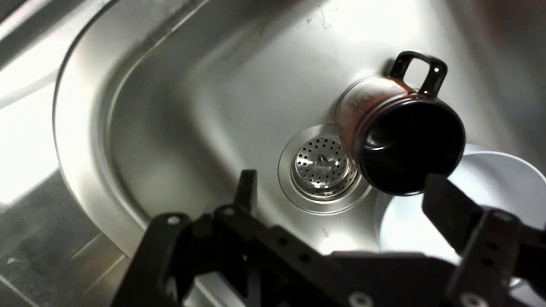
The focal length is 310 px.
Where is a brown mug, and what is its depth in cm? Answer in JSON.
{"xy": [411, 147], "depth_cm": 30.1}
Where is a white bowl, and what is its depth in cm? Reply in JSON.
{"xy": [499, 183], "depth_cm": 37.0}
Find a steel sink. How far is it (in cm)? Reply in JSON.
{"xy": [255, 107], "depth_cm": 32.8}
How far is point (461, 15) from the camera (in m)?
0.307
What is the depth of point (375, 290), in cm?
7.3
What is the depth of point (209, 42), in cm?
28.3
